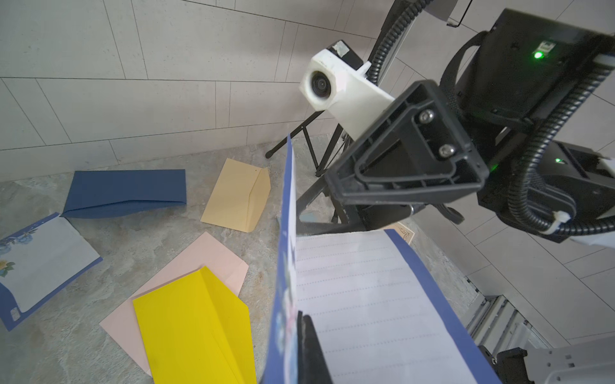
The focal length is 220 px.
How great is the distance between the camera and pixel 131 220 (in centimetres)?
44.4

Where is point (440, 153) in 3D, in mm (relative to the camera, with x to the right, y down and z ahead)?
(80, -25, 121)

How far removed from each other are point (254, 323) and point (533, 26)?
47.0cm

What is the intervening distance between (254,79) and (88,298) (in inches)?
21.35

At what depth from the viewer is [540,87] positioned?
133 mm

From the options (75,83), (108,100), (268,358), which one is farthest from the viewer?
(108,100)

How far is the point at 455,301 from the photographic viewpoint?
0.57 meters

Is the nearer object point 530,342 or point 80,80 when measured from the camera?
point 80,80

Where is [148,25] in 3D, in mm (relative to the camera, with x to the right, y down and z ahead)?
(-277, -305, 396)

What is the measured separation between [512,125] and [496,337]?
64.2 centimetres

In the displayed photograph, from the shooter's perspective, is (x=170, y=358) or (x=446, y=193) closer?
(x=446, y=193)

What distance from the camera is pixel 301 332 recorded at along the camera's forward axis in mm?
80

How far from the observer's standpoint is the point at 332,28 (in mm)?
558

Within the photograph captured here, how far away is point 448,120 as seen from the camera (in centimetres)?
12.0

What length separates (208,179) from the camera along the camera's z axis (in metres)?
0.57

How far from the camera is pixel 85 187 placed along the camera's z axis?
0.46 meters

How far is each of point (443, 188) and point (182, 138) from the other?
617 millimetres
